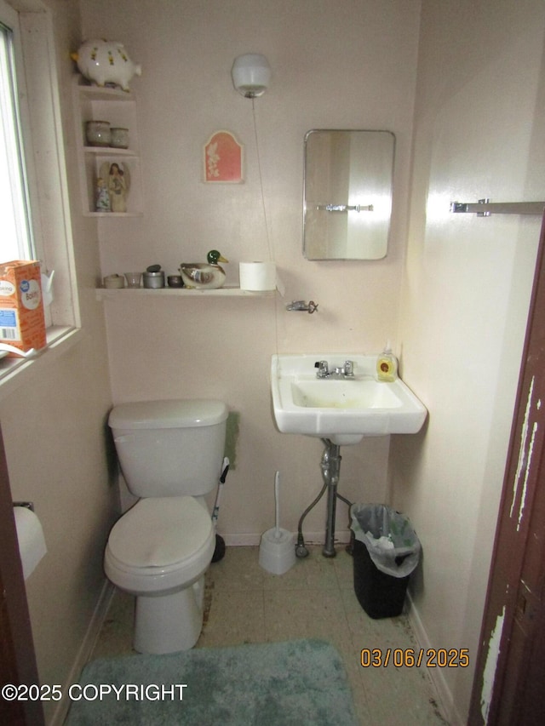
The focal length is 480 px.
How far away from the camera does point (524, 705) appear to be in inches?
39.8

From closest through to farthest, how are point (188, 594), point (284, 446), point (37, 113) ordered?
1. point (37, 113)
2. point (188, 594)
3. point (284, 446)

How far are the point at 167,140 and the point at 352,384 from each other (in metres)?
1.20

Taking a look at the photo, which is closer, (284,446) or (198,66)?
(198,66)

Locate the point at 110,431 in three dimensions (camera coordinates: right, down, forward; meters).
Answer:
(-0.68, 0.29, 2.00)

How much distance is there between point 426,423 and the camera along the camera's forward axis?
170 centimetres

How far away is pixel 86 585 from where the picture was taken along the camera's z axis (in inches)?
67.5

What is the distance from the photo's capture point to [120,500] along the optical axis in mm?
2174

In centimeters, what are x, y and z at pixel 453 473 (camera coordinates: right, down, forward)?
(55, 34, 145)

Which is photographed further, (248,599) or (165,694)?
(248,599)

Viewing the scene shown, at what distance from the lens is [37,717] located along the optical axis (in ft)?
2.60

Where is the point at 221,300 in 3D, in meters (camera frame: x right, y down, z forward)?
(-0.21, -0.26, 1.98)

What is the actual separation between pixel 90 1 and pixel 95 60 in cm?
33

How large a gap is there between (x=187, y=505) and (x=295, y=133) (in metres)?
1.50

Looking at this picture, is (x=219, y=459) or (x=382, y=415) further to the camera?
(x=219, y=459)

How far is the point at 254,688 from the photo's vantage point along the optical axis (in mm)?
1568

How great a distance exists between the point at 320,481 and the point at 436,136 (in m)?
1.48

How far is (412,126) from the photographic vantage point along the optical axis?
6.01 feet

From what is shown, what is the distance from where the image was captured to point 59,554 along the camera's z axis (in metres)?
1.47

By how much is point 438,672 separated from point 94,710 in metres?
1.11

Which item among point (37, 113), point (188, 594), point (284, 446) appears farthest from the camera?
point (284, 446)

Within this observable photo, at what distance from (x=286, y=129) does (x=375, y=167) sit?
38 centimetres

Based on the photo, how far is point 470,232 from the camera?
1345mm
